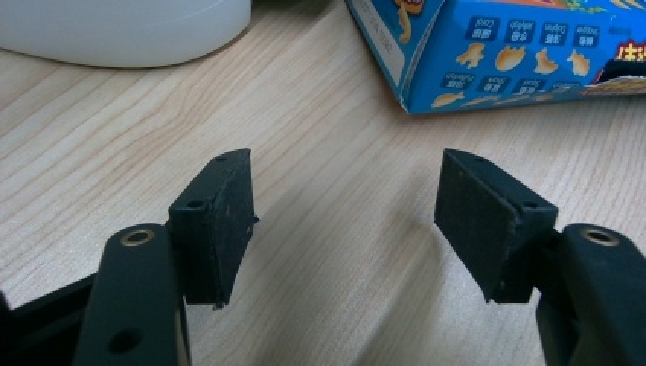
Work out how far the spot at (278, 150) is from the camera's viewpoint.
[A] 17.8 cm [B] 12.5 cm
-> [B]
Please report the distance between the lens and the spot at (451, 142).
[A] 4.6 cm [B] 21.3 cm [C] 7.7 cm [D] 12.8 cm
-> [D]
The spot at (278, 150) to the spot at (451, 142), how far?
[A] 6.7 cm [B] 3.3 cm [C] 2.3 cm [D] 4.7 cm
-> [A]
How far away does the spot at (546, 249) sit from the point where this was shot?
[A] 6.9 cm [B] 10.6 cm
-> [A]
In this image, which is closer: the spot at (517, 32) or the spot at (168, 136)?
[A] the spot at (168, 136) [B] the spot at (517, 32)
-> [B]
